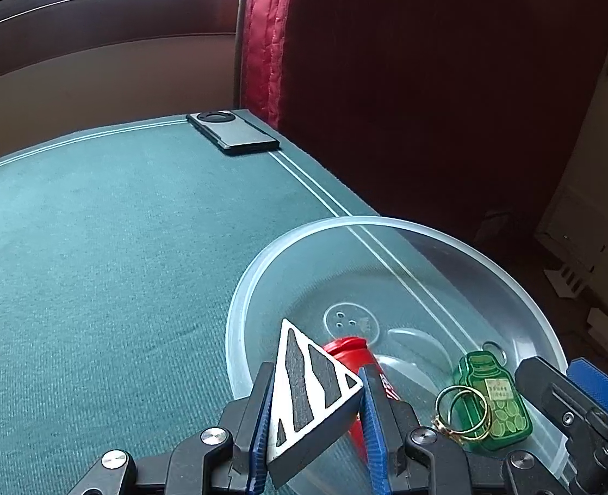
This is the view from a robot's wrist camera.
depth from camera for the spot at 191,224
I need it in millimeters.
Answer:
268 mm or so.
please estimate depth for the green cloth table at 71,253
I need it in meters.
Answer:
The green cloth table at 71,253 sits about 0.218 m away.
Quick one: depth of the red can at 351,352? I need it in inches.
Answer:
Close to 6.4 in.
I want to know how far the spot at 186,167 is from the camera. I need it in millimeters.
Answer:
The camera is 344 mm from the spot at 186,167.
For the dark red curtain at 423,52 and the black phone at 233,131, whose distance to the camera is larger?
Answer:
the dark red curtain
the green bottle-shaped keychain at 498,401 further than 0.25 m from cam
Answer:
nope
